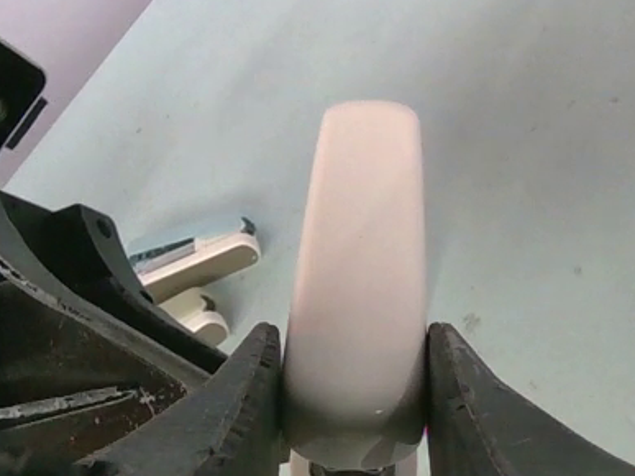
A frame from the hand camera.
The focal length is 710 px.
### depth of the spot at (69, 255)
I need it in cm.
24.1 centimeters.

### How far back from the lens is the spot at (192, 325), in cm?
47.8 centimeters.

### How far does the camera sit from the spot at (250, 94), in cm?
63.2 centimeters.

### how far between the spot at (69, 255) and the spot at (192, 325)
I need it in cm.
24.2 centimeters.

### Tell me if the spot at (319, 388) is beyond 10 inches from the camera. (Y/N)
N.

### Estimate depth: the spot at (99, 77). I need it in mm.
746 millimeters.

